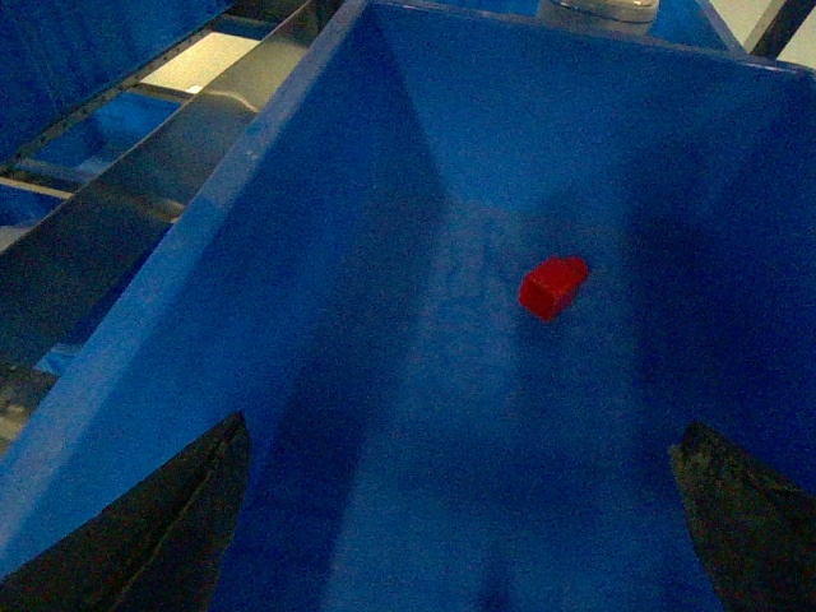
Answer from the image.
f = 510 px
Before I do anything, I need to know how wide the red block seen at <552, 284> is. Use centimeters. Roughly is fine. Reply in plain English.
From the image, the width of the red block seen at <552, 284> is estimated at 6 cm.
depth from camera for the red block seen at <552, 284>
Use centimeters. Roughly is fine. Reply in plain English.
The camera is separated from the red block seen at <552, 284> by 40 cm.
